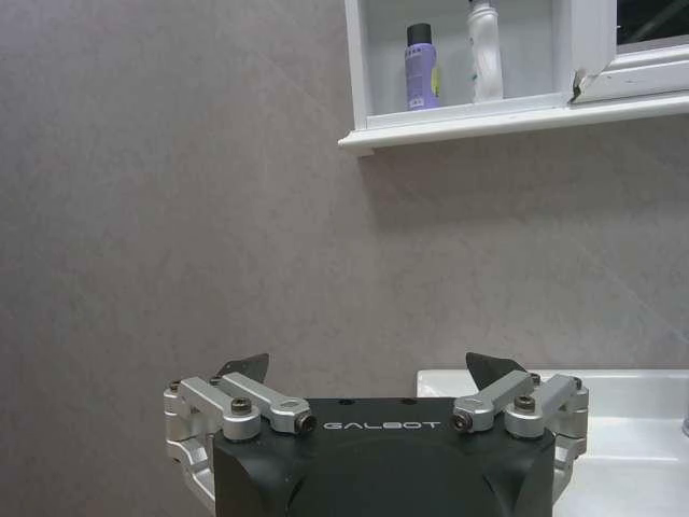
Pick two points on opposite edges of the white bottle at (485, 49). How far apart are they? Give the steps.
Physical size ≈ 3.4 cm
Edge pixels: (472, 51), (499, 49)
Apparent size = √((499 - 472)² + (51 - 49)²) = 27 px
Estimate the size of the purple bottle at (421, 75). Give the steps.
Physical size ≈ 11.6 cm
Edge pixels: (419, 24), (423, 108)
Apparent size = √((423 - 419)² + (108 - 24)²) = 84 px
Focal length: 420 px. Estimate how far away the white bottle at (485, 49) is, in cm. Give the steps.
Depth = focal length · physical size / apparent size = 420 · 3.4 / 27 = 52.9 cm
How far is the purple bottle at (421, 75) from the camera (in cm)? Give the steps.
Depth = focal length · physical size / apparent size = 420 · 11.6 / 84 = 58.0 cm
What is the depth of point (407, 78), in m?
0.599
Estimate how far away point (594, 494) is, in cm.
55.3
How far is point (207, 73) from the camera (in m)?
0.720
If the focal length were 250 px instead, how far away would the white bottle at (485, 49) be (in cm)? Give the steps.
Depth = focal length · physical size / apparent size = 250 · 3.4 / 27 = 31.5 cm
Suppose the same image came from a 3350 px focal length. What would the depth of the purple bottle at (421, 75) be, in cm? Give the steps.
Depth = focal length · physical size / apparent size = 3350 · 11.6 / 84 = 462.6 cm
